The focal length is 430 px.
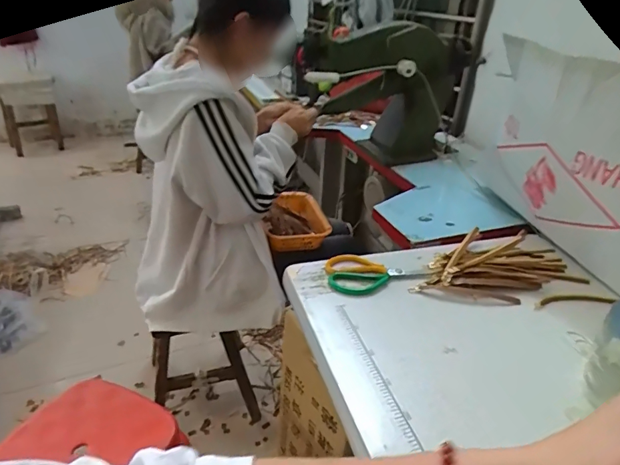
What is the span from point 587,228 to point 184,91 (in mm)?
765

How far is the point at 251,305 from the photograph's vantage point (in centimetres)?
103.4

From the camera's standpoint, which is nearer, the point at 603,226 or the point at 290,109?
the point at 603,226

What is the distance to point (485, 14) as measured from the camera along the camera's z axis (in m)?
1.293

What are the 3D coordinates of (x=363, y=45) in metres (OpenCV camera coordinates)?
(0.127, -0.446, 1.028)

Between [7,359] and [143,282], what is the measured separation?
2.323 feet

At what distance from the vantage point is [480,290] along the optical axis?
2.257ft

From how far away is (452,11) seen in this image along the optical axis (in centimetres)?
146.7

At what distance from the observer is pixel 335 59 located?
1.029 meters

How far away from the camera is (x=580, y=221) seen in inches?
29.16

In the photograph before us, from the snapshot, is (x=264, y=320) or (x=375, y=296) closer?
(x=375, y=296)

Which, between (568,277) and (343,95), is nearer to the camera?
(568,277)

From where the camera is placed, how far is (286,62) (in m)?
1.621

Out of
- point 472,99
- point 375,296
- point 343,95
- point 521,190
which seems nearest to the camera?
point 375,296

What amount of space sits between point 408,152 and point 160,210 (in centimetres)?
66.9

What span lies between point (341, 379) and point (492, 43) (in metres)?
1.218

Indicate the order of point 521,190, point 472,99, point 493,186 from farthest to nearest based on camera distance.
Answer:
point 472,99 > point 493,186 > point 521,190

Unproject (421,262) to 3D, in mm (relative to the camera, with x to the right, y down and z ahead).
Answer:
(198, 54, 761)

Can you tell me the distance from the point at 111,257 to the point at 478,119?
5.699 feet

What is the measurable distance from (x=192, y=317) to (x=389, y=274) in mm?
552

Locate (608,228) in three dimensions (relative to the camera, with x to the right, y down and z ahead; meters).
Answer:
(0.486, -0.006, 0.701)

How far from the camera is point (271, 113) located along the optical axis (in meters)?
1.170

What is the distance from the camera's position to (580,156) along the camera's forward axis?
704 millimetres
